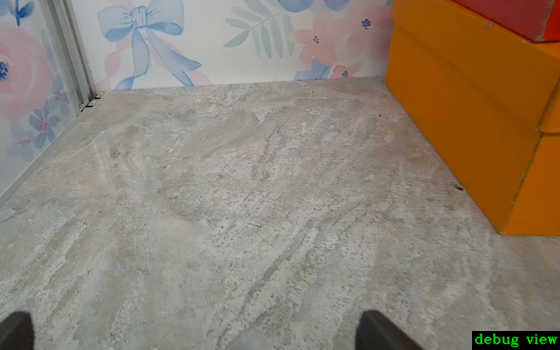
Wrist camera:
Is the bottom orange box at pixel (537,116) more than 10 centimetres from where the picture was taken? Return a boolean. true
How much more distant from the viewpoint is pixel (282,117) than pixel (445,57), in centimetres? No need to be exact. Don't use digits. nine centimetres
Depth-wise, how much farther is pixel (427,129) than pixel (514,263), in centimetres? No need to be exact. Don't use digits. ten centimetres
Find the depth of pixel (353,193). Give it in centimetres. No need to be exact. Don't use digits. thirty-one centimetres
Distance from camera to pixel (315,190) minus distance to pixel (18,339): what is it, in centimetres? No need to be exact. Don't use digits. twenty-three centimetres
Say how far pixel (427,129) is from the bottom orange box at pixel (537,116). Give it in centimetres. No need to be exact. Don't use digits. fourteen centimetres
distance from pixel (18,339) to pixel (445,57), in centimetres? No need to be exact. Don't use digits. thirty-four centimetres
